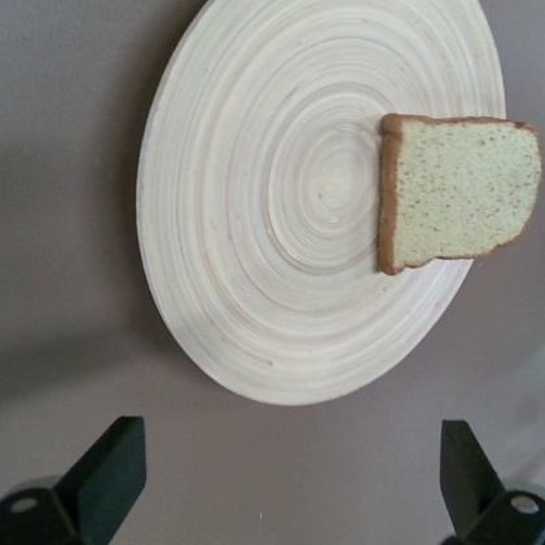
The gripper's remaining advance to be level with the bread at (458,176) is 21.4 centimeters.
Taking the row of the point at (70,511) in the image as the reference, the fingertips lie above it.
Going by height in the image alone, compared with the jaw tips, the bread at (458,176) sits higher.
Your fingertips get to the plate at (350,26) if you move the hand 2.4 centimeters right, 17.6 centimeters up and 14.7 centimeters forward.
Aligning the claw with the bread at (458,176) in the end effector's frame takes 10.8 centimeters right and 9.0 centimeters up.
